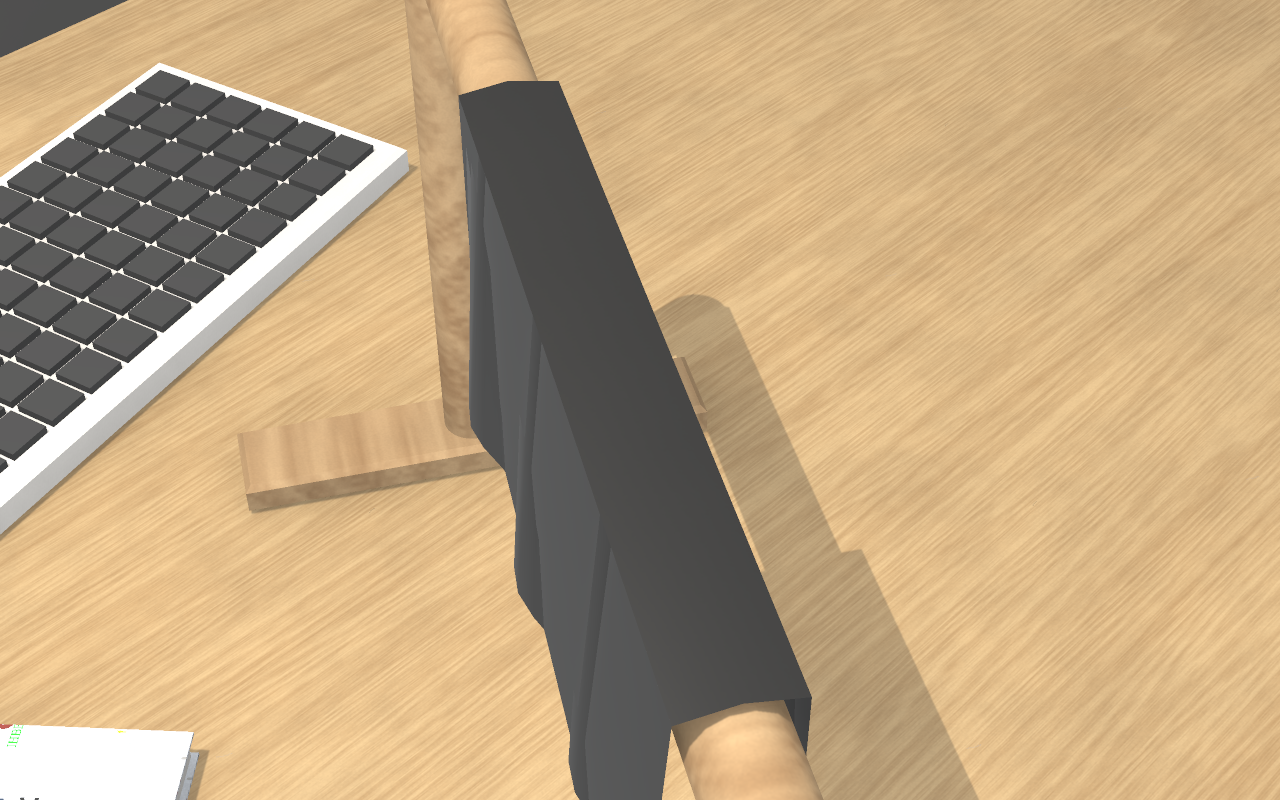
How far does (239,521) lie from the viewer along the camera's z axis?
64.0cm

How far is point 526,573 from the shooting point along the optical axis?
430 millimetres

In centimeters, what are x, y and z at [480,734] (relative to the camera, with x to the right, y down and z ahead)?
(-4.8, 10.1, 57.5)

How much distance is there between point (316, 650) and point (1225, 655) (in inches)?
11.23

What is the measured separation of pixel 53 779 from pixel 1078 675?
1.014 ft

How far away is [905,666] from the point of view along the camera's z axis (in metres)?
0.594

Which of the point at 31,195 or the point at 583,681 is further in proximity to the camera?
the point at 31,195

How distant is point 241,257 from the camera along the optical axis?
71.7cm

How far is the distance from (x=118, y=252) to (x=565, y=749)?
27.9 centimetres

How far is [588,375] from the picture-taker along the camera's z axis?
0.370 metres

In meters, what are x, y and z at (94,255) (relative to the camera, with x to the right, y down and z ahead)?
(-0.205, -0.054, 0.718)

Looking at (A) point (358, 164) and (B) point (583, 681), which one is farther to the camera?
(A) point (358, 164)

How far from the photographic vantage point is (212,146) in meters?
0.772

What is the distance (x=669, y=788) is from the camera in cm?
56.1

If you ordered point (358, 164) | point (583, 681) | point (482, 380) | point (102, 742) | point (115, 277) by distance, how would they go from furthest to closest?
point (358, 164), point (115, 277), point (102, 742), point (482, 380), point (583, 681)

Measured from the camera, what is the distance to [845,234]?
0.755m

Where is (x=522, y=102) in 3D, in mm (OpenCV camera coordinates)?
(-27, -68, 438)

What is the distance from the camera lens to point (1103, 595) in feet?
2.021

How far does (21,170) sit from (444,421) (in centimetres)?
23.0

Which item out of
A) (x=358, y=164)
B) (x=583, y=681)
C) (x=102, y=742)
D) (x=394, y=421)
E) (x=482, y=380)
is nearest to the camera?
(x=583, y=681)

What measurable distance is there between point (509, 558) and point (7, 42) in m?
0.635

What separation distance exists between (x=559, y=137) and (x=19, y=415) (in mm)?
303

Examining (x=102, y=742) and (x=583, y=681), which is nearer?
(x=583, y=681)
